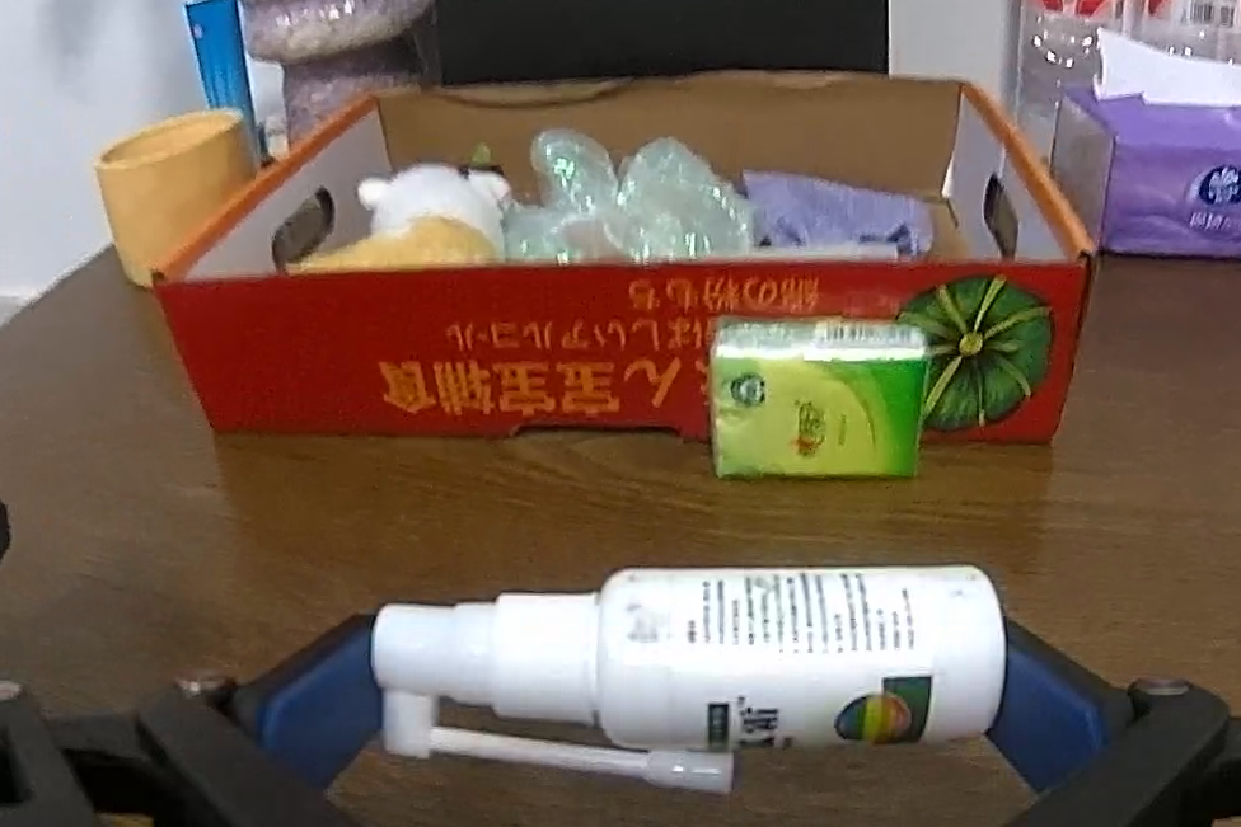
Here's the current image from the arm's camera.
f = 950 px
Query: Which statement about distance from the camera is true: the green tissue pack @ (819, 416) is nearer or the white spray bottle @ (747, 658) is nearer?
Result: The white spray bottle is nearer
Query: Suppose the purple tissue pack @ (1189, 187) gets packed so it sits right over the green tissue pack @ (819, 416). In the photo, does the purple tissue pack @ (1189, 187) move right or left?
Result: Left
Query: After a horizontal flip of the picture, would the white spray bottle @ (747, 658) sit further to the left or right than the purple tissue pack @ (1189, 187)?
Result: Right
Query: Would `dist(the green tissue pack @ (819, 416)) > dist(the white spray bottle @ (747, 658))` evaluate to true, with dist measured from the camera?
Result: Yes
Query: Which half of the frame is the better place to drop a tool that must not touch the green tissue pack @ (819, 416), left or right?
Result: Left
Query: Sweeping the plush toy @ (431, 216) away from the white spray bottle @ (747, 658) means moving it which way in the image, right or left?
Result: Left
